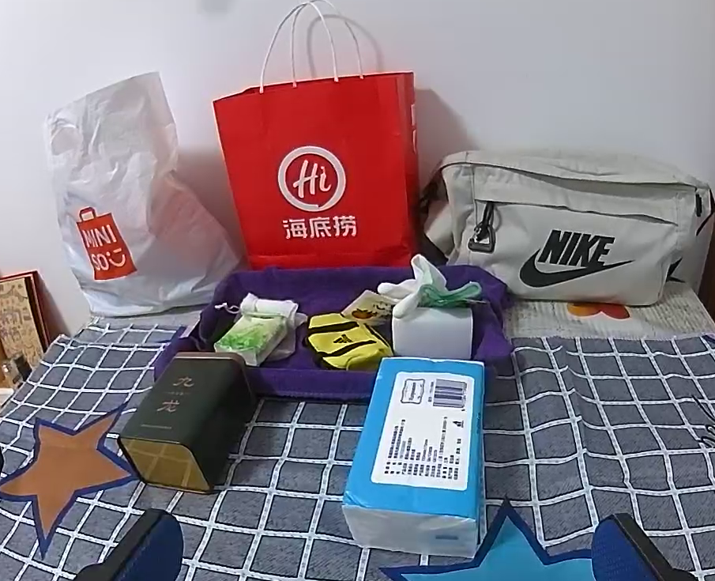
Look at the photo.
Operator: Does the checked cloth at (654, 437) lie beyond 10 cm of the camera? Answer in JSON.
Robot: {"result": true}
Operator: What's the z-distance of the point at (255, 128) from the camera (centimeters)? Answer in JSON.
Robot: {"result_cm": 56.8}
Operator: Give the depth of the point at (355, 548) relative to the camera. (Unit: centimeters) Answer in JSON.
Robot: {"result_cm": 31.4}
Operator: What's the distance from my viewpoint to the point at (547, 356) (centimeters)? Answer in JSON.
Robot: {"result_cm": 47.4}
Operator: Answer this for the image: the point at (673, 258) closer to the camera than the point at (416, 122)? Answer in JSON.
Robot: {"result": true}
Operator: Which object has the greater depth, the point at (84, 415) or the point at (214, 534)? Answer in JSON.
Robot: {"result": "point at (84, 415)"}
